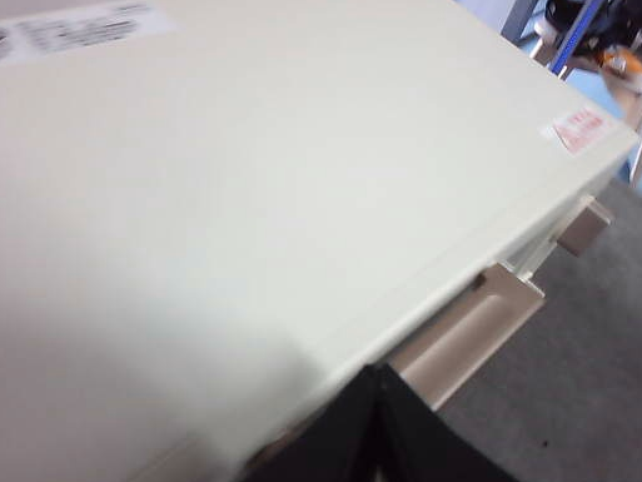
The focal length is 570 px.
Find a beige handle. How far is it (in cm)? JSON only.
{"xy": [439, 356], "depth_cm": 20.8}
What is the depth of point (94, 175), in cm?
19.8
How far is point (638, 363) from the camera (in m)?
0.498
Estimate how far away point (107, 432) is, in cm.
14.8
